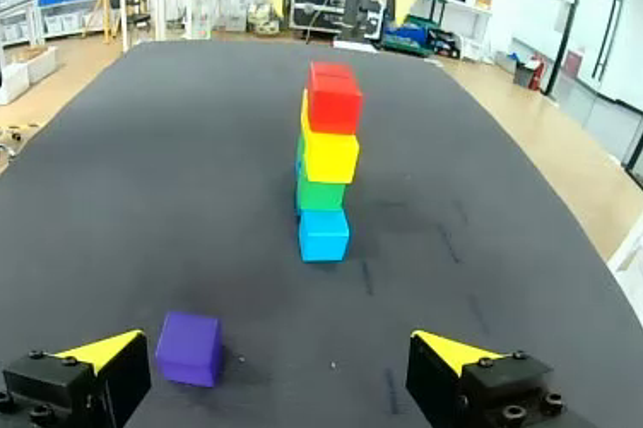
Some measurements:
**Question:** right or left: where does the red cube near (336, 101) have to go to get to the purple cube near (190, 350)?
**Answer:** Left

**Question:** The blue cube near (324, 230) is fixed in place; which horizontal direction should the purple cube near (190, 350) be shifted to reach it?
**Answer:** Right

**Question:** Does the blue cube near (324, 230) have a width larger than 6.3 cm? Yes or no?
**Answer:** No

**Question:** To put the purple cube near (190, 350) where the yellow cube near (332, 154) is, should it go right or left in the photo?
**Answer:** Right

